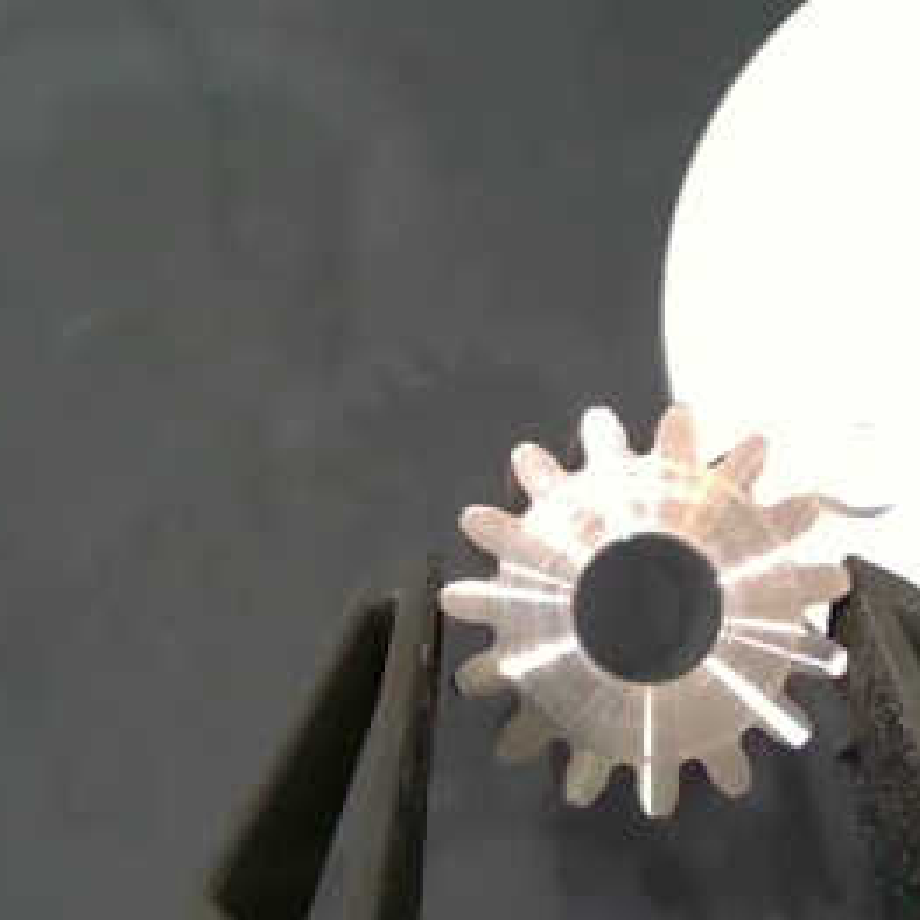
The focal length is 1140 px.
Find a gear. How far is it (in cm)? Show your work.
Location: (659, 501)
Edges: (639, 457), (654, 817)
Size in the image = √((654 - 639)² + (817 - 457)²) = 360 px
Actual size ≈ 3.7 cm
Distance from the camera = focal length × actual size / size in the image = 1140 × 3.7 / 360 = 11.7 cm
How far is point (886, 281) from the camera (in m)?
0.190
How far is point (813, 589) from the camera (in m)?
0.115
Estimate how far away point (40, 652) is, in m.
0.192
